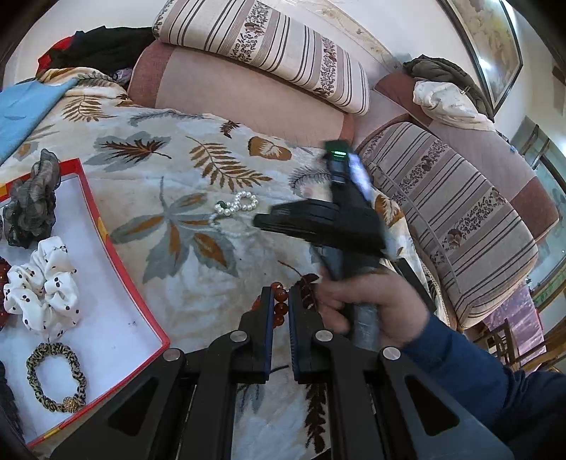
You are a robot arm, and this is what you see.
If you stretched a string from point x=125, y=173 straight to point x=286, y=411, how long would it be (inches)? Format: JSON -> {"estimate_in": 13.9}
Range to point x=111, y=346 (inches)? Format: JSON -> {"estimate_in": 4.6}
How far from point x=111, y=346 is point x=452, y=144 (inches)? Format: JSON -> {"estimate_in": 36.8}
Is point x=452, y=144 less than 48 inches out from the lens? Format: JSON -> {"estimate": true}
please estimate depth for point x=286, y=411
Give it in inches. Format: JSON -> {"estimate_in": 6.3}
